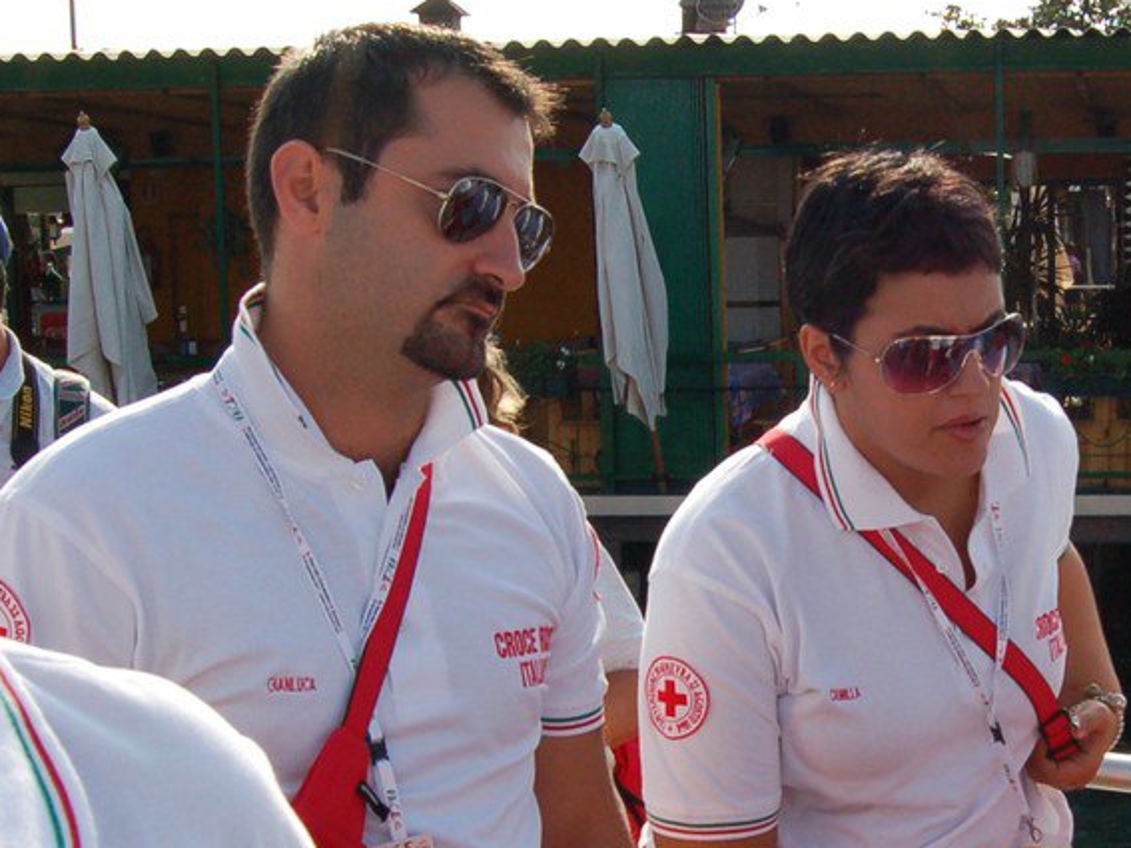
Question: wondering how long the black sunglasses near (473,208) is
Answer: 0.5 ft

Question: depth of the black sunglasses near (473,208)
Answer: 5.3 ft

